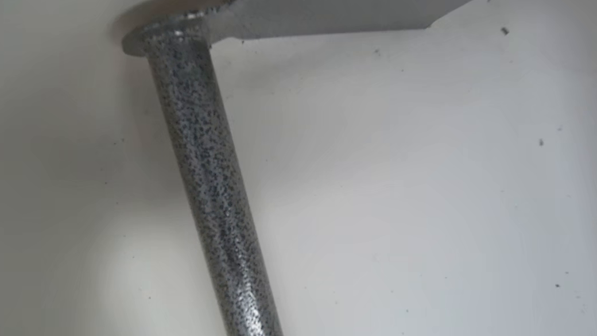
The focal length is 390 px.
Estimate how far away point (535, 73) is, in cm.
17.7
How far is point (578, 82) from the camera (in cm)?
18.1
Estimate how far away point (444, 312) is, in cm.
18.3
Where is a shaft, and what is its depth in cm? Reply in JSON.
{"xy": [179, 58], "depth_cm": 13.1}
